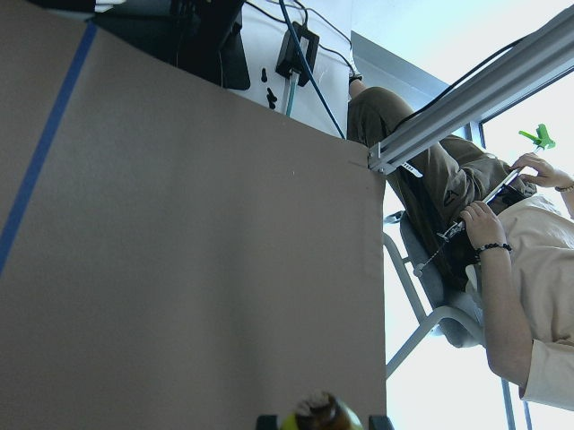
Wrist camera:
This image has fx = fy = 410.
Report the depth value at the spot at pixel (161, 347).
(a) 19.0 centimeters
(b) 37.9 centimeters
(c) 9.5 centimeters
-> (b)
For the spot at pixel (557, 227) and the spot at pixel (248, 250), which is farther from the camera?
(a) the spot at pixel (557, 227)
(b) the spot at pixel (248, 250)
-> (a)
Tell me the distance from the viewpoint to the spot at pixel (230, 349).
(a) 86.7 centimeters
(b) 184.7 centimeters
(c) 393.7 centimeters
(d) 40.7 centimeters
-> (d)
From where the camera is, is the spot at pixel (371, 189) the more distant one compared to the spot at pixel (383, 387)?
(a) Yes
(b) No
-> (a)
Estimate the distance from the camera to the spot at pixel (6, 71).
(a) 4.1 centimeters
(b) 41.1 centimeters
(c) 19.0 centimeters
(d) 8.8 centimeters
-> (b)
If you measured straight from the spot at pixel (161, 347) to the spot at pixel (6, 71) with a ruler, what would you get?
(a) 31.4 centimeters
(b) 16.6 centimeters
-> (a)
Give the 3D distance separating the spot at pixel (371, 189) and the spot at pixel (383, 387).
(a) 40.8 centimeters
(b) 25.8 centimeters
-> (b)
